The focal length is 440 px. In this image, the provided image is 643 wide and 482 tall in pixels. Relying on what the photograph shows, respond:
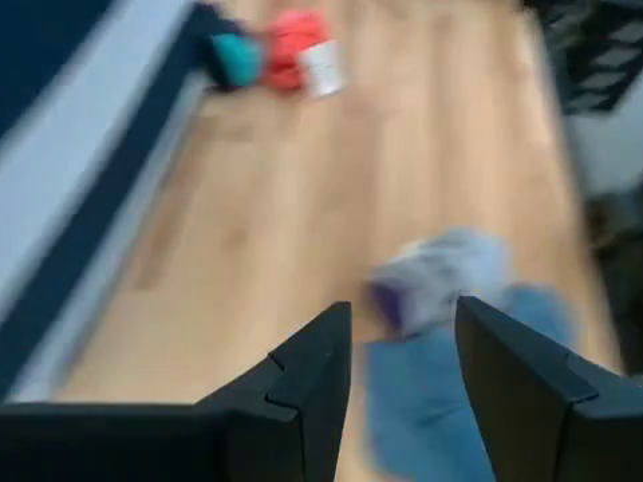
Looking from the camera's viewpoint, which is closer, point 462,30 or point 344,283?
point 344,283

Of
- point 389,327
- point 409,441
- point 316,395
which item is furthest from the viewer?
point 389,327

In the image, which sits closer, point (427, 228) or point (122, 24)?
point (122, 24)

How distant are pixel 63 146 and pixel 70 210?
0.04 m

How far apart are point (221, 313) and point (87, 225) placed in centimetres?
10.9

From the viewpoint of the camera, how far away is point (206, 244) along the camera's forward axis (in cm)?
37.4

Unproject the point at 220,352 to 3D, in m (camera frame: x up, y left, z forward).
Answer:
(-0.082, 0.073, 0.324)

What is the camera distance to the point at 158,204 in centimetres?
39.6

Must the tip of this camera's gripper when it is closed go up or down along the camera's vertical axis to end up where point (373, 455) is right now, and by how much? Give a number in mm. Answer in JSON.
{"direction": "down", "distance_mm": 121}

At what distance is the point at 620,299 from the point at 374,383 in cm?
22.7

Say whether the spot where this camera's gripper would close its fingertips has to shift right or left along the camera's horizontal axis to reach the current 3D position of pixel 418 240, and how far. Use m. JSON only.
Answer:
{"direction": "right", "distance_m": 0.064}

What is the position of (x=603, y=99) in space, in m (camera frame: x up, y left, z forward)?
(0.243, -0.483, 0.696)

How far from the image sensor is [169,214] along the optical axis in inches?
15.36

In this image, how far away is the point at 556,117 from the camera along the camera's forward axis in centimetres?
46.2

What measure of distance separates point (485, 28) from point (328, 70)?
0.796 feet

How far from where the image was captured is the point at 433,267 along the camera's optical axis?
12.65 inches

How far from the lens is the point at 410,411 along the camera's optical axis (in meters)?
0.29

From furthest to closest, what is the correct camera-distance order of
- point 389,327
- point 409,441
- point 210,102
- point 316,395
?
point 210,102 > point 389,327 > point 409,441 > point 316,395

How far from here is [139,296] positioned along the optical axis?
0.35m

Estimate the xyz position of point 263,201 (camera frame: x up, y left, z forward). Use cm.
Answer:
(3.5, 5.1, 39.9)

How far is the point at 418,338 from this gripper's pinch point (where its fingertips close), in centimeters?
21.5

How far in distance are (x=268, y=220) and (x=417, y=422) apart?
0.676ft

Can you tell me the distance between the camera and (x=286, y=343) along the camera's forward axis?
8.0cm

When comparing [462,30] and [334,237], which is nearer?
[334,237]

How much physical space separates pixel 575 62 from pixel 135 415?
0.80 metres

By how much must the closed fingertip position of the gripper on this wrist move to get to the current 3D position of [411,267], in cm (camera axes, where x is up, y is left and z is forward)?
(0.1, -4.7, 21.3)

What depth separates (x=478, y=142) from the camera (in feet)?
1.45
